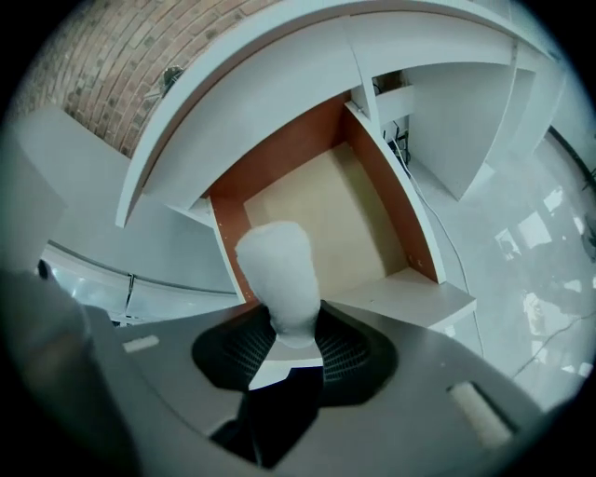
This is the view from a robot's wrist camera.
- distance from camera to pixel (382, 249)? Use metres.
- Depth: 0.235 m.
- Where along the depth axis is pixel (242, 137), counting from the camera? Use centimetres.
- Estimated at 11.8 cm.
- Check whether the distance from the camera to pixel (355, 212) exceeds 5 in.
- Yes
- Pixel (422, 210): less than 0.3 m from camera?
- Yes
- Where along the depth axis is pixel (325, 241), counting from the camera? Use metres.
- Roughly 0.263 m from the viewpoint.
